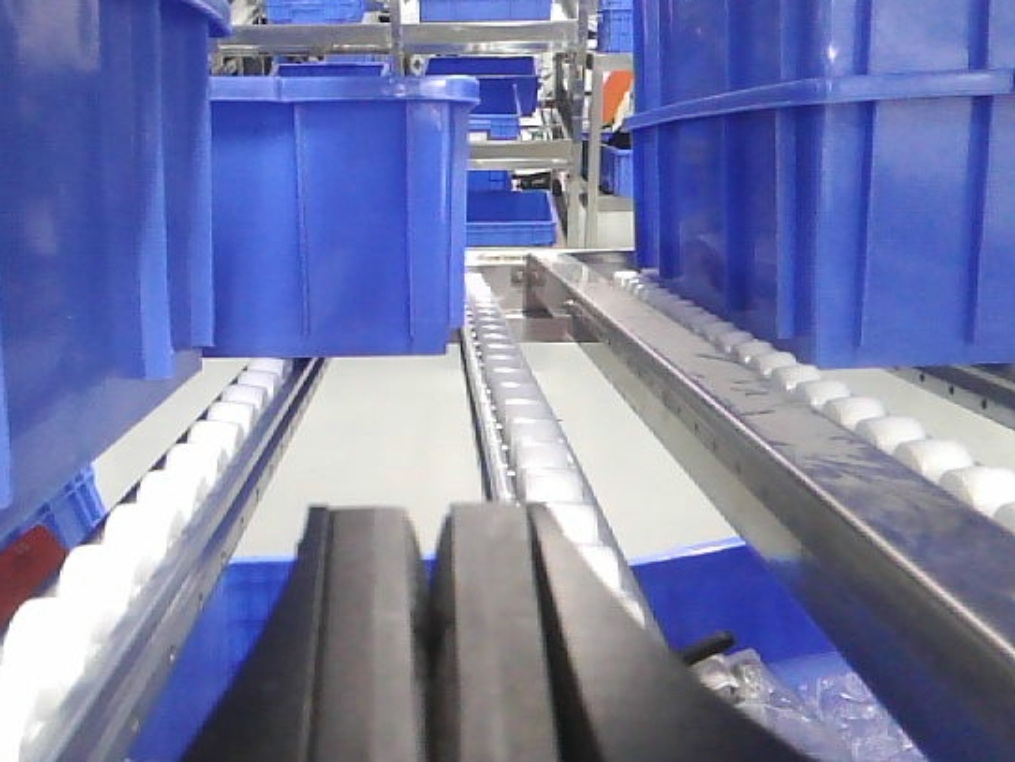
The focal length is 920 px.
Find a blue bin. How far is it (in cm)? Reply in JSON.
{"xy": [338, 186], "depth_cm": 56.4}
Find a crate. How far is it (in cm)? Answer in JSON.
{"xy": [824, 122], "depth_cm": 52.9}
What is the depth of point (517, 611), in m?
0.09
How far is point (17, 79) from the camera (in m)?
0.25
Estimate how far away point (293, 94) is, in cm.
52.3
